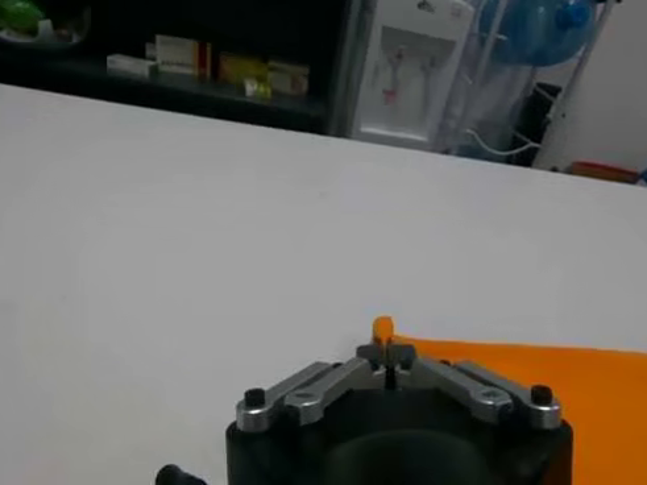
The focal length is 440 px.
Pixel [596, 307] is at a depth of 11.1 inches.
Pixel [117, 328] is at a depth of 8.3 inches.
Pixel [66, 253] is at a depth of 9.7 inches.
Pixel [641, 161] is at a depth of 75.3 inches.
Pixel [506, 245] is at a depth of 12.9 inches.
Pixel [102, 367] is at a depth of 7.6 inches.
